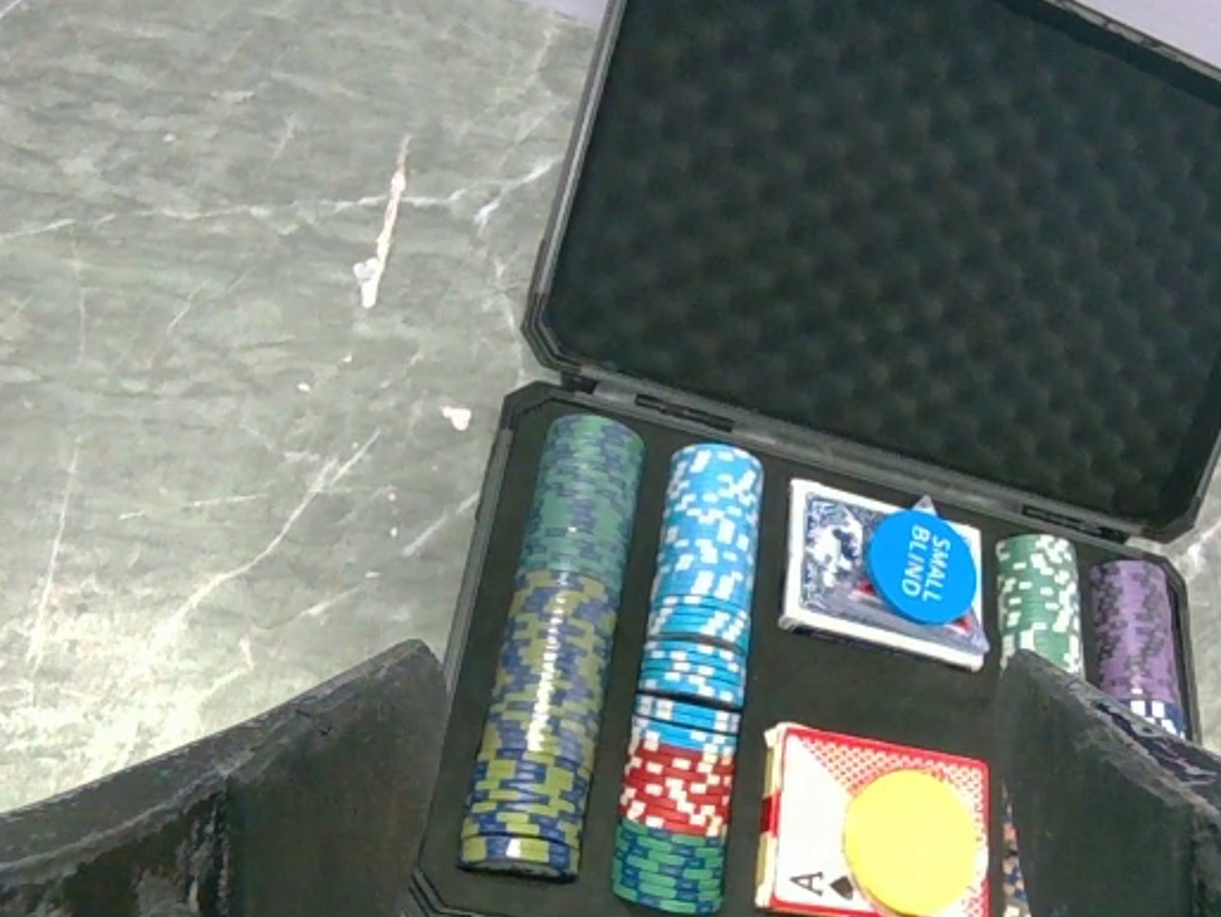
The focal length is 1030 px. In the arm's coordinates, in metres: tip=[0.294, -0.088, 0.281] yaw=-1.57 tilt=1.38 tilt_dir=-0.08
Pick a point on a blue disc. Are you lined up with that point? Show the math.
Blue disc: at (920, 557)
Going straight down, the gripper lands at: (483, 888)
Gap right in the image ≈ 0.153 m
Gap up in the image ≈ 0.136 m
Image right, in the arm's axes = (cos(yaw), sin(yaw)) = (cos(-1.57), sin(-1.57)) = (0.001, -1.000)
Image up, in the arm's axes = (-sin(yaw), cos(yaw)) = (1.000, 0.001)
Move = gap right × image right + gap up × image up = 0.153 × (0.001, -1.000) + 0.136 × (1.000, 0.001) = (0.136, -0.153) m
Target = tip + move = (0.294, -0.088) + (0.136, -0.153) = (0.430, -0.241) m
Distance to move = √(0.136² + (-0.153)²) = 0.205 m
Lined up (within 0.02 m)? 0.205 ≥ 0.02, so no
